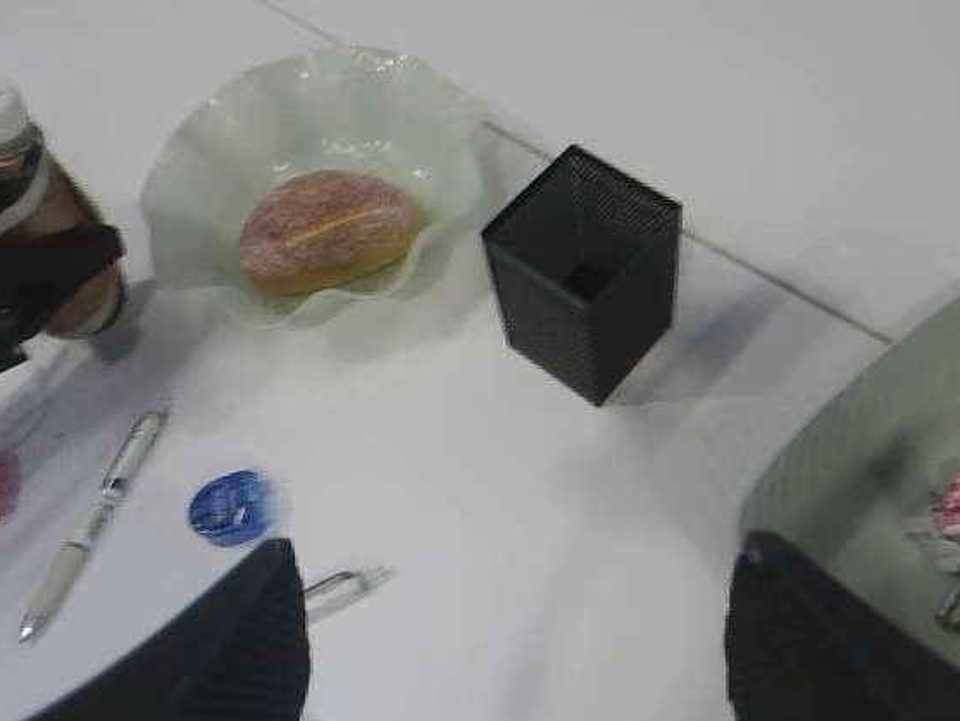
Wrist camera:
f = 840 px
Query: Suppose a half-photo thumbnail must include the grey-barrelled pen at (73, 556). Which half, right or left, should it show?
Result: Left.
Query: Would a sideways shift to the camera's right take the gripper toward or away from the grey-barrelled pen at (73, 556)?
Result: Away from.
